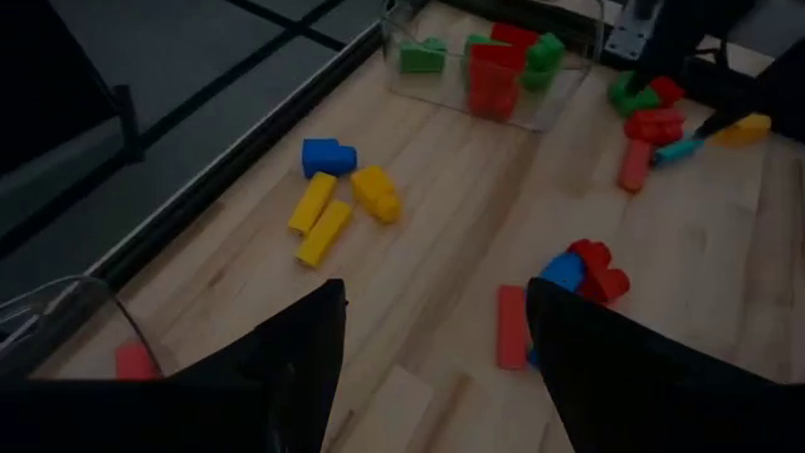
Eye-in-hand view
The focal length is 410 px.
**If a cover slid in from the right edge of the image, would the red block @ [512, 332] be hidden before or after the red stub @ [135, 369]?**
before

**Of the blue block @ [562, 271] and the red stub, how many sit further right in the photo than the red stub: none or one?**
one

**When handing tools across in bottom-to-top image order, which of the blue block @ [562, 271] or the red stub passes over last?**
the blue block

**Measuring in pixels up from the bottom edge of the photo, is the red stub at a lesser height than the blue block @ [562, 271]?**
yes

